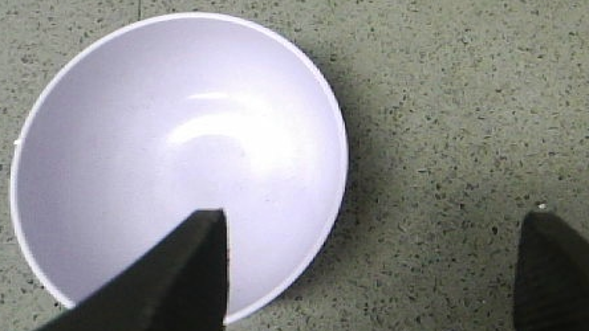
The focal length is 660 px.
How far is the bowl @ (181, 158) from the end effector fingertips in centimeters? No need to be exact.
=> 21 centimeters
